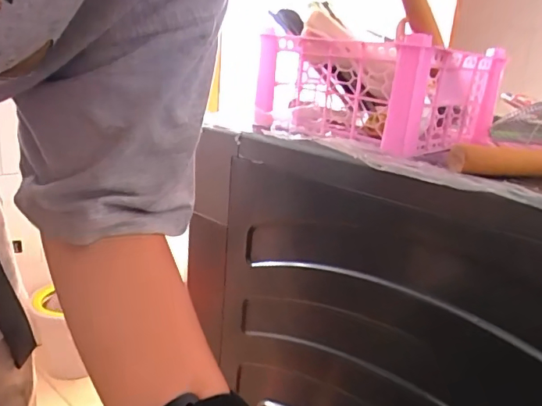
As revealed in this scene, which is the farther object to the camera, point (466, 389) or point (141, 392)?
point (466, 389)

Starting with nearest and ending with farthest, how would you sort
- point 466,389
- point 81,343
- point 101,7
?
point 101,7 → point 81,343 → point 466,389

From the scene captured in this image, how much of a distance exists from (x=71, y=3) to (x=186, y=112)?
94mm

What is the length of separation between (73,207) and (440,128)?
0.379m

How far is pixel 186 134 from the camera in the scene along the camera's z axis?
0.301 meters

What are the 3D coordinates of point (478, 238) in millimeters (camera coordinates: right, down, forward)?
(182, 31, 419)

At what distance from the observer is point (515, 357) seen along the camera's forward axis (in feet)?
1.244

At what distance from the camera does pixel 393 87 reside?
442 millimetres

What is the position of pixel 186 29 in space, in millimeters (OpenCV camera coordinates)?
(-45, -92, 253)

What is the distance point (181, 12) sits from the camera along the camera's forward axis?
9.81 inches

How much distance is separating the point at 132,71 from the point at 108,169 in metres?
0.057

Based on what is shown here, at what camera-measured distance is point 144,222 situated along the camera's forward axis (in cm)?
30.8

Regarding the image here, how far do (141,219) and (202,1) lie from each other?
0.451ft

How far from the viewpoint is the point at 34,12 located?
0.212 meters

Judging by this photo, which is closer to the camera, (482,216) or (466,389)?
(482,216)

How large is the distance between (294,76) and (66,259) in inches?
15.59

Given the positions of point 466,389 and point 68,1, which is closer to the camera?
point 68,1

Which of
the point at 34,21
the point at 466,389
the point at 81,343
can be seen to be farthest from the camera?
the point at 466,389

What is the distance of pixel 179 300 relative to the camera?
28.8cm

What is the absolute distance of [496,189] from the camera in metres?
0.352

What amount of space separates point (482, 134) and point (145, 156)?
420 millimetres

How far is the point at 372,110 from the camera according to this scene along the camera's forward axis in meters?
0.479

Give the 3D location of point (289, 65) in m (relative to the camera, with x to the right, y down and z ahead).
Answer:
(0.024, -0.177, 0.612)
